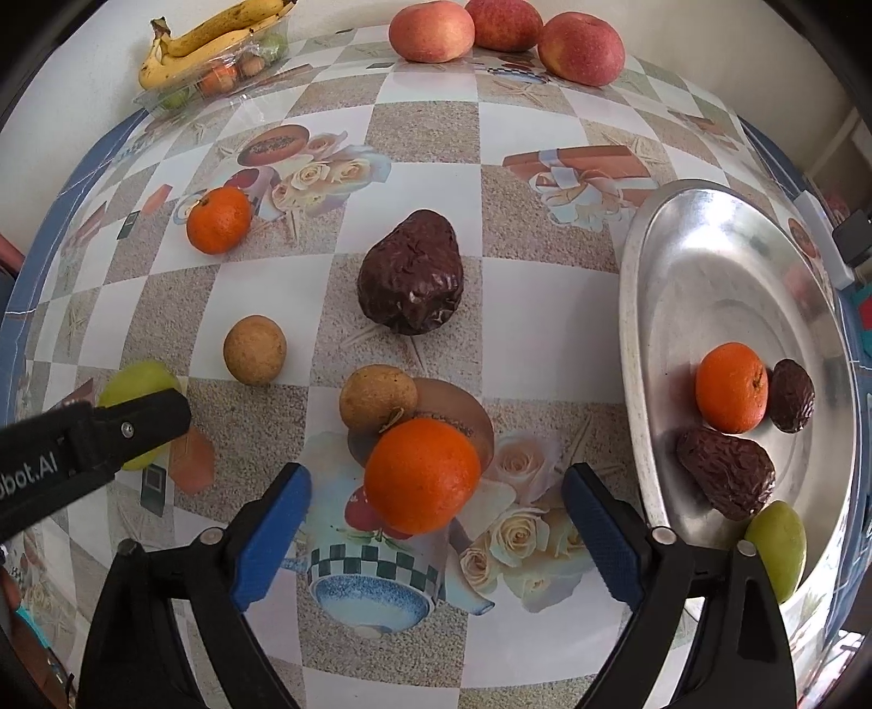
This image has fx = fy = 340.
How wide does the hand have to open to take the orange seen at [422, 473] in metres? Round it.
0.03 m
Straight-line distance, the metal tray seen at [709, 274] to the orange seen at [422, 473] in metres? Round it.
0.18 m
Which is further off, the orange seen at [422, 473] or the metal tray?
the metal tray
